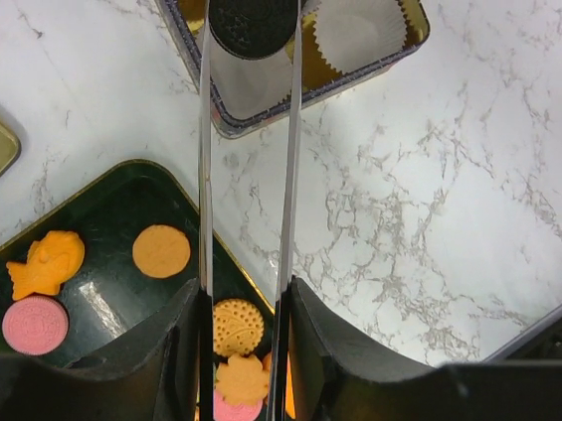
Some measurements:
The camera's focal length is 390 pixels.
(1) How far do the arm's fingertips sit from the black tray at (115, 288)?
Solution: About 18.5 centimeters.
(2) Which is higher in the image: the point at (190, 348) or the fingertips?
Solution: The fingertips.
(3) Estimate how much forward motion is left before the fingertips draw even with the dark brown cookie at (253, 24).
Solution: About 11.2 centimeters.
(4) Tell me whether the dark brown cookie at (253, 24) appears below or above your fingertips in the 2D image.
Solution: Above.
